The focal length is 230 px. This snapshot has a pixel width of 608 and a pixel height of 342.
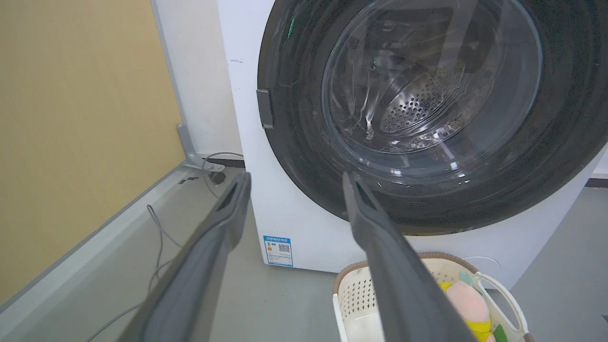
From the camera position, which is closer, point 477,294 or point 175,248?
point 477,294

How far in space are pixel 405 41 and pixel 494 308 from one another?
19.13 inches

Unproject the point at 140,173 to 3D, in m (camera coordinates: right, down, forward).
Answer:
(-0.603, 0.031, 0.854)

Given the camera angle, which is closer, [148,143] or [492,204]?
[492,204]

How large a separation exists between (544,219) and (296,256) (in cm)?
51.8

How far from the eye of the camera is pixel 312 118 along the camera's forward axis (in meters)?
0.391

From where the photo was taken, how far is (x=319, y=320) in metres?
0.526

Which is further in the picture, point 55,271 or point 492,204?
point 55,271

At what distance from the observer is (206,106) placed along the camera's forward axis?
101.1 centimetres

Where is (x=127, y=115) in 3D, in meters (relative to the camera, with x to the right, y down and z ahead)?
(-0.600, -0.171, 0.780)

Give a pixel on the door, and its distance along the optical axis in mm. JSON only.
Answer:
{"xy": [294, 142], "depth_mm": 391}

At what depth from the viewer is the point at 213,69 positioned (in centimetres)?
92.5

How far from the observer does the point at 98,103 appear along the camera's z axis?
681 mm

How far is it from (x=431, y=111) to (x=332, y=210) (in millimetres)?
249

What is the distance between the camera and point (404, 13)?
322 millimetres

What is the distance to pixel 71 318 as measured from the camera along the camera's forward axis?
54.9 centimetres

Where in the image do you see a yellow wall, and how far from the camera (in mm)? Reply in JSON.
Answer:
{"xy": [71, 118], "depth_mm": 616}

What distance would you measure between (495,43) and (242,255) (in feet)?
2.451

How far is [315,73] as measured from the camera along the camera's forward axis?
14.23 inches
